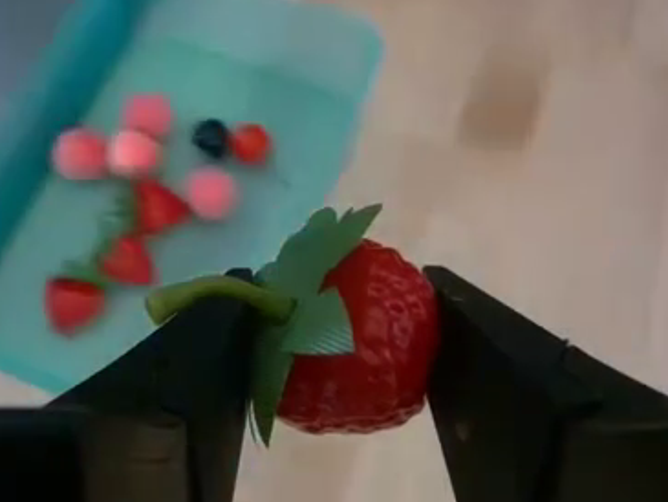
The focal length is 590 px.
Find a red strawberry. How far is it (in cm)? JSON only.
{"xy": [74, 297], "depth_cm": 32.4}
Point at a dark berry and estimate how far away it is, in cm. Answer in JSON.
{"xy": [213, 138], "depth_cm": 37.3}
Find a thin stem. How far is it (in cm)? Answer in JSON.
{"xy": [233, 286], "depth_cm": 9.5}
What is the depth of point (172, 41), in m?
0.42
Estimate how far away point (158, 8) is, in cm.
41.4
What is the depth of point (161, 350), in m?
0.07
